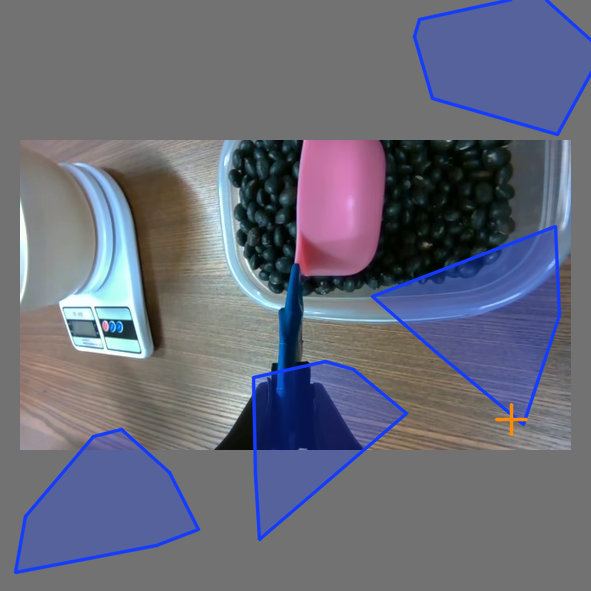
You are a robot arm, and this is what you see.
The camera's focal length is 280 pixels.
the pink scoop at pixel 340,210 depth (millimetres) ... 119
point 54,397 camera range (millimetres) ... 457
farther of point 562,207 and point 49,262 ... point 49,262
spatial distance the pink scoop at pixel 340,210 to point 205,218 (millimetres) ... 182
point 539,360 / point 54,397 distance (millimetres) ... 629
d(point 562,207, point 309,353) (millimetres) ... 178
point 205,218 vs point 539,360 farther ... point 205,218
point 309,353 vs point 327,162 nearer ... point 327,162
